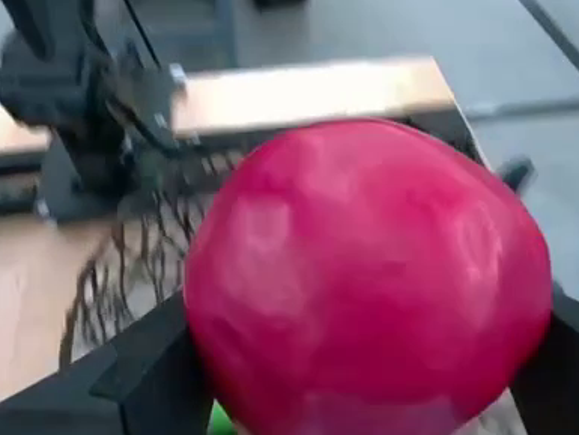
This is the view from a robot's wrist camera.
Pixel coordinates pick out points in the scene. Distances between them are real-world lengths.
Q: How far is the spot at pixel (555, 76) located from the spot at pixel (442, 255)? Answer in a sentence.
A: distance from the spot at pixel (555, 76) to the spot at pixel (442, 255) is roughly 81.3 in
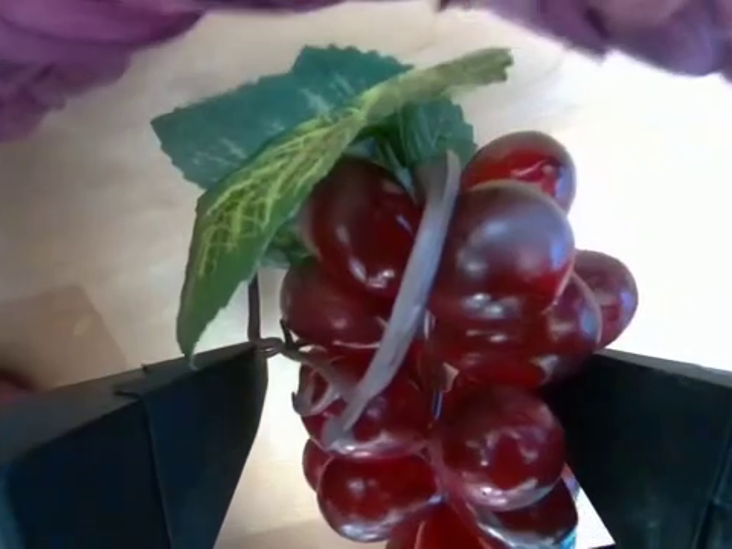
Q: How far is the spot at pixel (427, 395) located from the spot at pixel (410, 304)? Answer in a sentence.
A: distance from the spot at pixel (427, 395) to the spot at pixel (410, 304) is roughly 0.7 in
